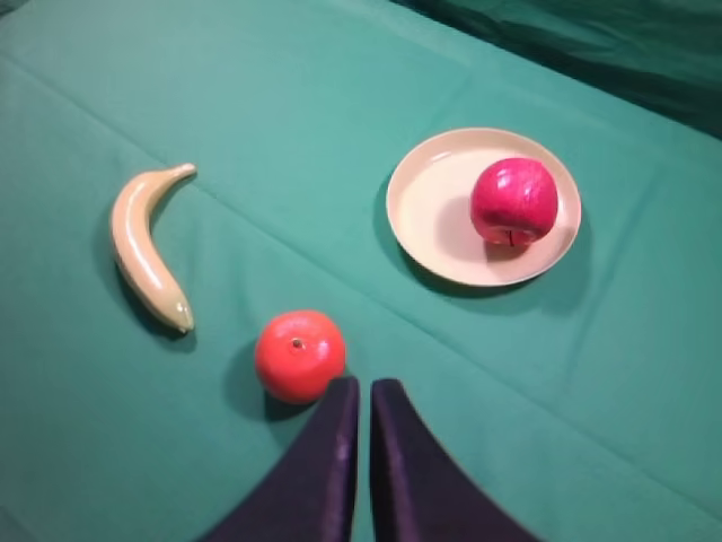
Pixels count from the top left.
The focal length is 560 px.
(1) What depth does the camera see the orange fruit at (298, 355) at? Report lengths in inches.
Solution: about 15.9 in
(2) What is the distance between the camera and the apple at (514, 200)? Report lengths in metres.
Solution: about 0.439 m
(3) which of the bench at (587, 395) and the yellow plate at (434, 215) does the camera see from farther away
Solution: the yellow plate
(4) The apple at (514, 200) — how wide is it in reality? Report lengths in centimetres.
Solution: about 7.0 cm
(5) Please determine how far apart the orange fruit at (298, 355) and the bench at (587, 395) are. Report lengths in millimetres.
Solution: about 234 mm
